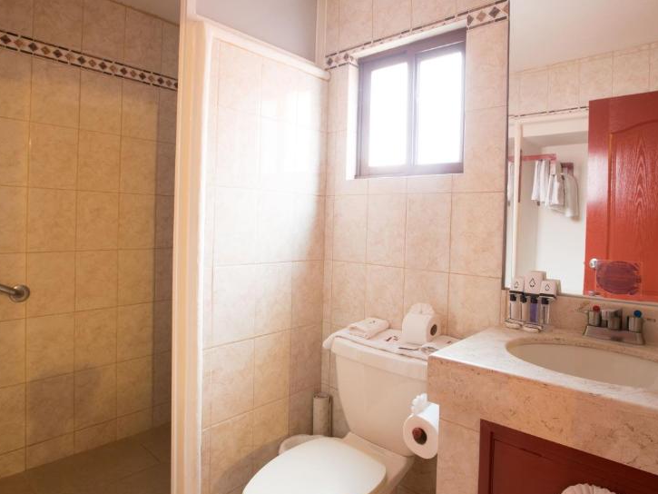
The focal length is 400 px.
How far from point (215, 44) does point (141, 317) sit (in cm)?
155

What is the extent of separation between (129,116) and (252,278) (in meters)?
1.24

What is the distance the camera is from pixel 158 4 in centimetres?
210

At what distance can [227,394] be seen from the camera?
1.62 metres

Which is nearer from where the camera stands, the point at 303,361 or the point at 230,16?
the point at 230,16

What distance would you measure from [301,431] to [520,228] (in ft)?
4.36

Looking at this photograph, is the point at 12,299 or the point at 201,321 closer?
the point at 201,321

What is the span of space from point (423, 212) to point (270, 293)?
0.72 meters

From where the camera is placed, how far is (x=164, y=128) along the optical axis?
2.34 metres

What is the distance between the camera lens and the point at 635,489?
2.51ft

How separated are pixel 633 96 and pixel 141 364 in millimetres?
2542

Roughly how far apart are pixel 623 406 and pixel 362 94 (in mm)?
1557

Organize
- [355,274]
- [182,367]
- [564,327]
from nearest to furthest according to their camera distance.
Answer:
[564,327]
[182,367]
[355,274]

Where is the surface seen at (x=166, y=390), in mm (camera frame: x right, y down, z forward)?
(-939, 830, 2459)

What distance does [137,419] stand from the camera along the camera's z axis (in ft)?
7.72

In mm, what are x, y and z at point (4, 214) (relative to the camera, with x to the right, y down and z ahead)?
(-1440, -150, 1870)

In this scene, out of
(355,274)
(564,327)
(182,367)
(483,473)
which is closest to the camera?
(483,473)

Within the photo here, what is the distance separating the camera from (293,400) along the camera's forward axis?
6.14 ft

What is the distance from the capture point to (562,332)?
1226mm

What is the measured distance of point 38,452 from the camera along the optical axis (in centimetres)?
203

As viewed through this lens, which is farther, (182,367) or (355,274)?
(355,274)

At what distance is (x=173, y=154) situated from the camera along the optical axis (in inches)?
94.9

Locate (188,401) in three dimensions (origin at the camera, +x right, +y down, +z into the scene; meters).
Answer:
(-0.50, 0.55, 1.50)
